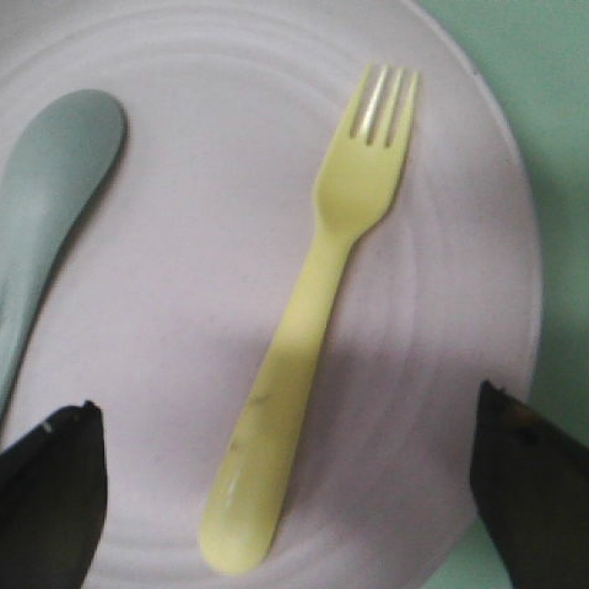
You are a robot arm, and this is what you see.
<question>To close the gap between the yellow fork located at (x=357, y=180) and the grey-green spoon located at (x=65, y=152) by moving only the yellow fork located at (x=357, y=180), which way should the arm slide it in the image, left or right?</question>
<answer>left</answer>
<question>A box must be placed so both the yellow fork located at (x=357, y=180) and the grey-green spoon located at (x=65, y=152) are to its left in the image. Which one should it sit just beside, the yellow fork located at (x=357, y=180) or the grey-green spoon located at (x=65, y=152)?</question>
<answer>the yellow fork</answer>
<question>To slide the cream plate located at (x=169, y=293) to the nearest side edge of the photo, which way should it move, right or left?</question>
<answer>left</answer>
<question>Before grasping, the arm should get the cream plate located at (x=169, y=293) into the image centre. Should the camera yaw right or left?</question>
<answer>left</answer>
